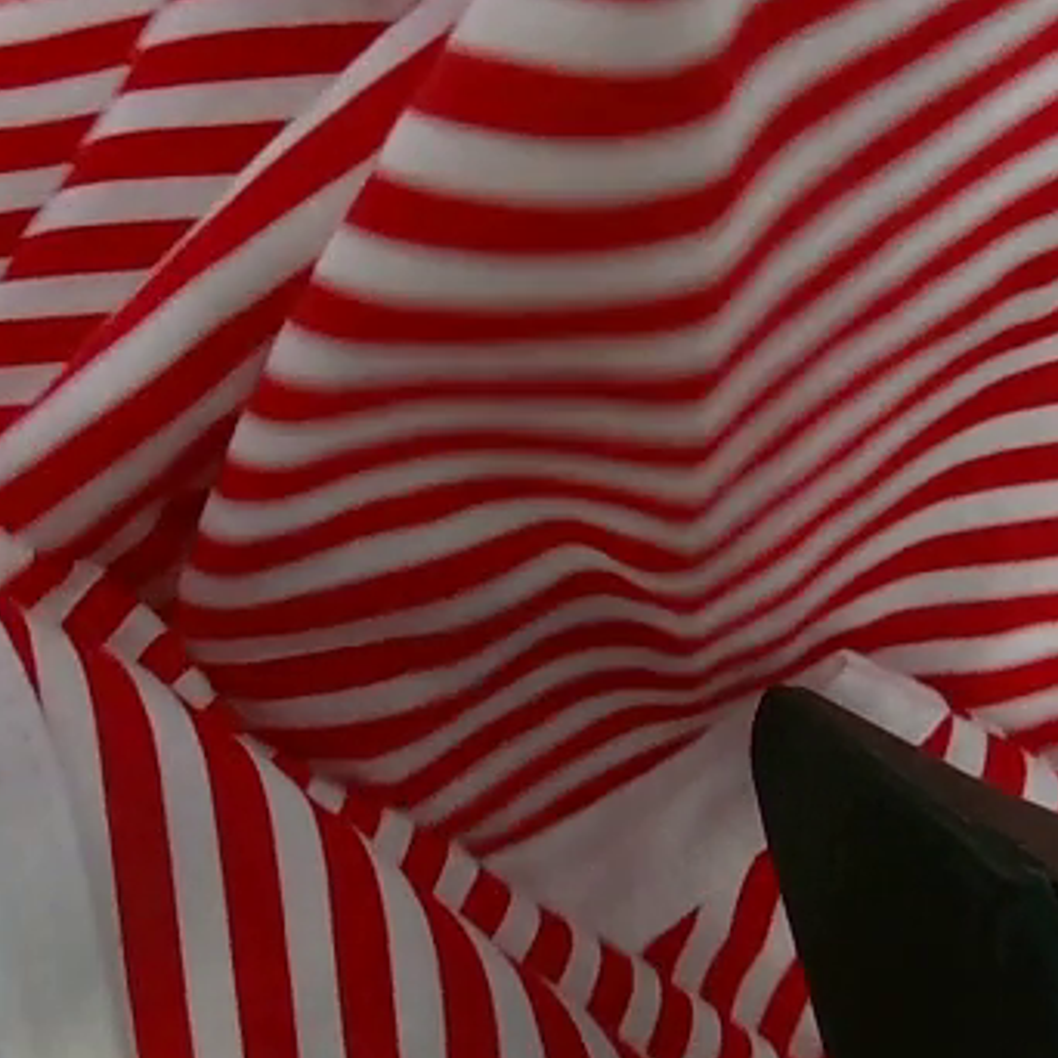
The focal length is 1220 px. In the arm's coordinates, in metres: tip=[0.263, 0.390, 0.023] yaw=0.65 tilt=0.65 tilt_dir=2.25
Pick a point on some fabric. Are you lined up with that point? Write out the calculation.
Fabric: pixel (255, 332)
Where the gripper would land if lowered vertically: (406, 718)
Error right in the image ≈ -0.013 m
Error up in the image ≈ 0.047 m
Image right, in the arm's axes = (cos(yaw), sin(yaw)) = (cos(0.65), sin(0.65)) = (0.796, 0.605)
Image up, in the arm's axes = (-sin(yaw), cos(yaw)) = (-0.605, 0.796)
Move = error right × image right + error up × image up = -0.013 × (0.796, 0.605) + 0.047 × (-0.605, 0.796) = (-0.039, 0.030) m
Target = tip + move = (0.263, 0.390) + (-0.039, 0.030) = (0.224, 0.420) m
Distance to move = √((-0.039)² + 0.030²) = 0.049 m
Lined up (within 0.02 m)? 0.049 ≥ 0.02, so no
